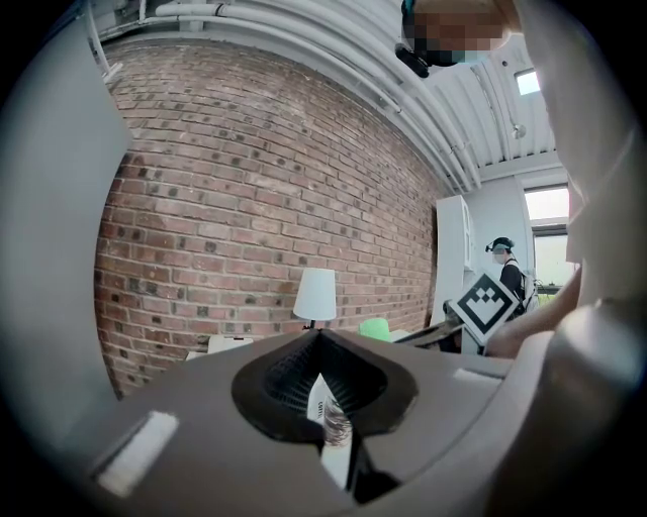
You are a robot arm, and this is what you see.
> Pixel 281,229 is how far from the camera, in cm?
about 60.2 centimeters
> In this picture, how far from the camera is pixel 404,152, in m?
about 1.178 meters
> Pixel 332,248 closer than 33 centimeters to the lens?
no
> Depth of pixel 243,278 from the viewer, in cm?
about 52.6 centimeters
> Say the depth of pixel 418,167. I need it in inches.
about 51.2 inches
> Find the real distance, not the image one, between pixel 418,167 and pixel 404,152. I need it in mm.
about 253 millimeters
